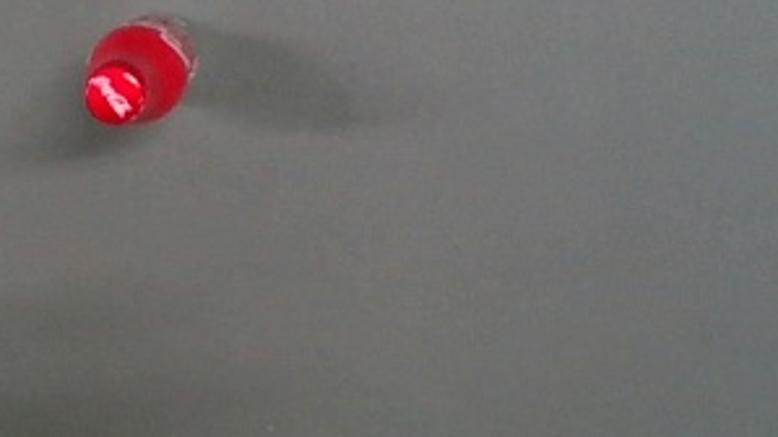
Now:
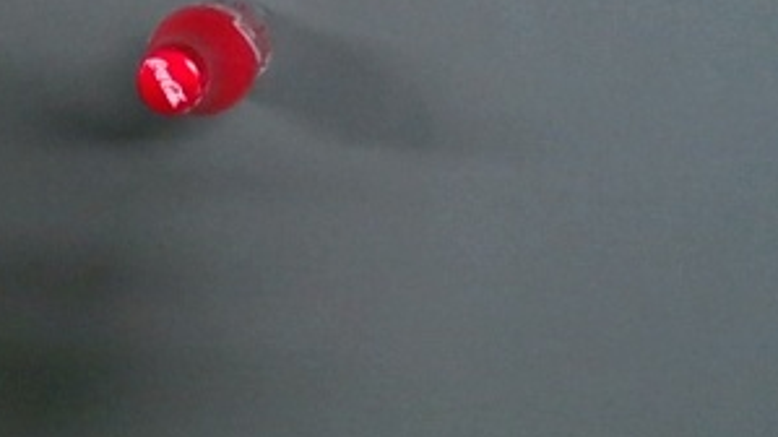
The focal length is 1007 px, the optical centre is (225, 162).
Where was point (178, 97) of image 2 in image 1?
[124, 108]
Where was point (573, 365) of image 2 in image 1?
[509, 299]
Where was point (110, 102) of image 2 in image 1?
[62, 124]
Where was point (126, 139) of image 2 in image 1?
[78, 156]
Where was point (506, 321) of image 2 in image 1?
[443, 269]
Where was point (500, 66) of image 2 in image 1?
[403, 41]
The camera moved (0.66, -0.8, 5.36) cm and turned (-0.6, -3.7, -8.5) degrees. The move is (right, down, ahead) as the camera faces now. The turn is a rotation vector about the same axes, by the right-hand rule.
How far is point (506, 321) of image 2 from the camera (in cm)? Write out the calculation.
Same point in image 1: (443, 269)
Lens distortion: small
With the camera's turn undone = (443, 269) rotated by (0.6, 3.7, 8.5) degrees = (494, 296)
Parallax in y = 296 - 321 = -25 px
Pixels from centre = 296 - 162 = 134 px
Depth = (focal length × move down - pixels from centre × move ahead) / parallax = (1007 × (-0.8) - 134 × 5.36) / (-25) = (-805.6 - 718.24) / (-25) = -1523.84 / (-25) = 61.0 cm
